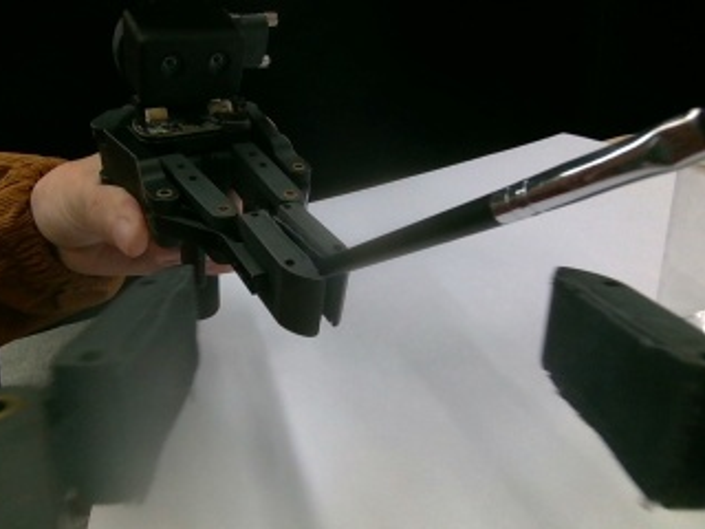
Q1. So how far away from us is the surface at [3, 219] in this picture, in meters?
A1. Roughly 0.235 m

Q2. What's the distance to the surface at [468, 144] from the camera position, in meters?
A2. Roughly 0.962 m

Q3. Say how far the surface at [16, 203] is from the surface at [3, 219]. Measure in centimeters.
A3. Roughly 1.0 cm

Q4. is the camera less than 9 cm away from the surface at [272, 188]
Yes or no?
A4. No

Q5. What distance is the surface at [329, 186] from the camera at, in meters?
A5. Roughly 0.932 m

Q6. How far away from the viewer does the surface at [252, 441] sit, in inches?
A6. Roughly 9.8 in

